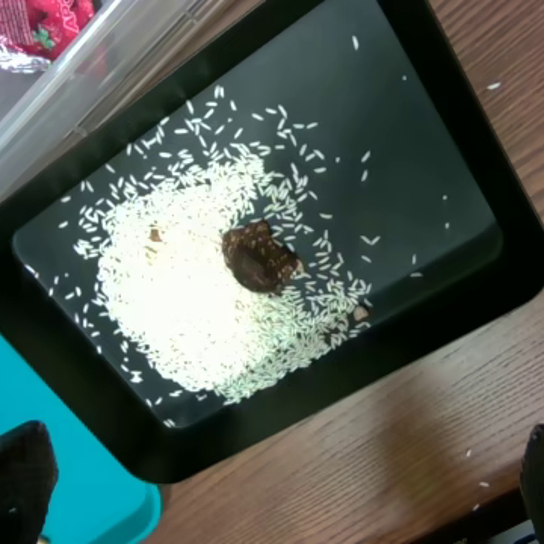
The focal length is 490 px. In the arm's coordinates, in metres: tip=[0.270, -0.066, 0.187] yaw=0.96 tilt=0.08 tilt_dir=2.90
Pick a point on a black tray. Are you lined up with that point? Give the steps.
Black tray: pixel (482, 265)
Spot straight below the gripper: (297, 212)
Gap right in the image ≈ 0.106 m
Gap up in the image ≈ -0.029 m
Image right, in the arm's axes = (cos(yaw), sin(yaw)) = (cos(0.96), sin(0.96)) = (0.574, 0.819)
Image up, in the arm's axes = (-sin(yaw), cos(yaw)) = (-0.819, 0.574)
Move = gap right × image right + gap up × image up = 0.106 × (0.574, 0.819) + (-0.029) × (-0.819, 0.574) = (0.085, 0.070) m
Goal = tip + move = (0.270, -0.066) + (0.085, 0.070) = (0.355, 0.004) m
Length of the move = √(0.085² + 0.070²) = 0.110 m
Lined up (within 0.02 m)? 0.110 ≥ 0.02, so no
